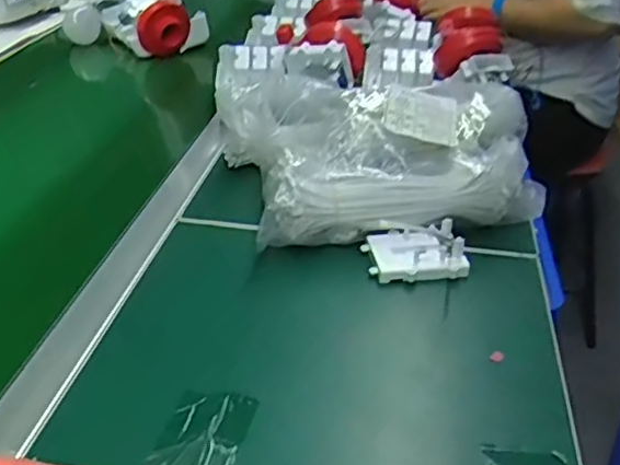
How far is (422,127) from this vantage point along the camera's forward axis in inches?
26.43

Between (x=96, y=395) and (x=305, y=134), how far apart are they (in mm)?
415

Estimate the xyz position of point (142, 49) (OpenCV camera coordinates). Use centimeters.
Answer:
(-26.7, -29.2, 108.9)

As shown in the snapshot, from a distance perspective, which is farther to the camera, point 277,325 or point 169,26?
point 169,26

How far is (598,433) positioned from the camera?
5.181 ft

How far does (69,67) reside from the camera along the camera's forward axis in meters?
1.240

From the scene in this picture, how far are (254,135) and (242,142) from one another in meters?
0.021

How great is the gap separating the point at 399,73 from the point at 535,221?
0.314m

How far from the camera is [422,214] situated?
628 millimetres

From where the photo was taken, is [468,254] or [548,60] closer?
[468,254]

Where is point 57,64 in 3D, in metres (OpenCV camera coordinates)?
(-0.468, -0.313, 1.264)

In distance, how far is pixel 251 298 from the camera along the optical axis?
28.18 inches

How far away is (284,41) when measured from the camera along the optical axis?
2.887 feet

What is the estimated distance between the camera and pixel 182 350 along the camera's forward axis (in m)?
0.784

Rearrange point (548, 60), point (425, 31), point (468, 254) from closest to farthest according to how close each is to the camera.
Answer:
point (468, 254) < point (425, 31) < point (548, 60)

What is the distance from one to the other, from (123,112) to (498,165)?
82.3 cm

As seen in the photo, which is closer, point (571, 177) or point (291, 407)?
point (291, 407)

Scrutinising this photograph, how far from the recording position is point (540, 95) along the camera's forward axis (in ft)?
4.430

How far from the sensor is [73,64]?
3.973ft

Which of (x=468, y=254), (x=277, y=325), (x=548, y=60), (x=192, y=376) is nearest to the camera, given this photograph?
(x=468, y=254)

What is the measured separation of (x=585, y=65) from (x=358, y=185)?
823 millimetres

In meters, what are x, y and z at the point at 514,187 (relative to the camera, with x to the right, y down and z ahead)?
(0.197, -0.043, 0.654)

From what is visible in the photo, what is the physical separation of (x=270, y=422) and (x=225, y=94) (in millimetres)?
364
